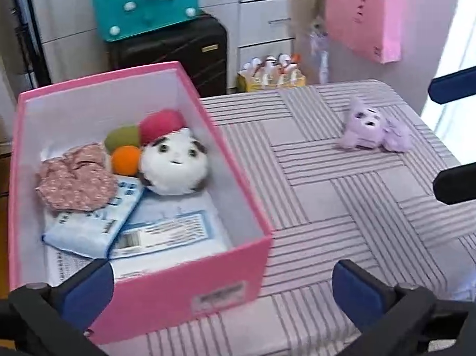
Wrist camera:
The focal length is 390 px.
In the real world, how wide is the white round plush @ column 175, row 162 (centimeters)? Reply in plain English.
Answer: I'd say 7.2 cm.
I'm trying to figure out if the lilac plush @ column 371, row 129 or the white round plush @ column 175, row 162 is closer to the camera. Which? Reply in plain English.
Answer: Going with the white round plush.
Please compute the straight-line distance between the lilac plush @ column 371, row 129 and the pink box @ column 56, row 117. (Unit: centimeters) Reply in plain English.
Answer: Estimated: 41.8 cm.
